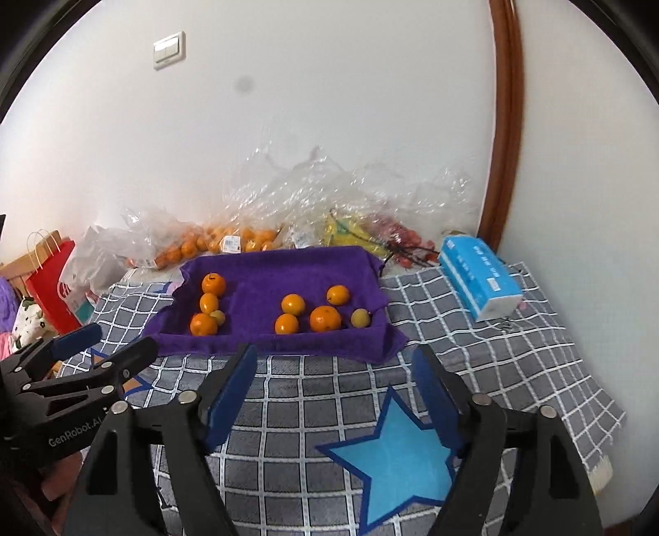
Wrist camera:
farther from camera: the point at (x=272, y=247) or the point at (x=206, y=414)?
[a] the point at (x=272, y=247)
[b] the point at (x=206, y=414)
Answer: a
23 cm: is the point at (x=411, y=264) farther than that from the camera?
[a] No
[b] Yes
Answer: b
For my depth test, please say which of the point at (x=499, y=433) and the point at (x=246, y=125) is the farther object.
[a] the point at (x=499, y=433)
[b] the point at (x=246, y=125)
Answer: b
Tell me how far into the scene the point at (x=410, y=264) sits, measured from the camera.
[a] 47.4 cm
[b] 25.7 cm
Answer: a
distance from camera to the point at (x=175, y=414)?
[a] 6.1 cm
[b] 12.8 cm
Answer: a
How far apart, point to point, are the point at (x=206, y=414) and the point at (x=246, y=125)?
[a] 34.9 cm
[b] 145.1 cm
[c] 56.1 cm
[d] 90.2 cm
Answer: c
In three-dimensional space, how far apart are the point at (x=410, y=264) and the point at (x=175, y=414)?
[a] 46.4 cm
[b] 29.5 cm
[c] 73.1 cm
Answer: a
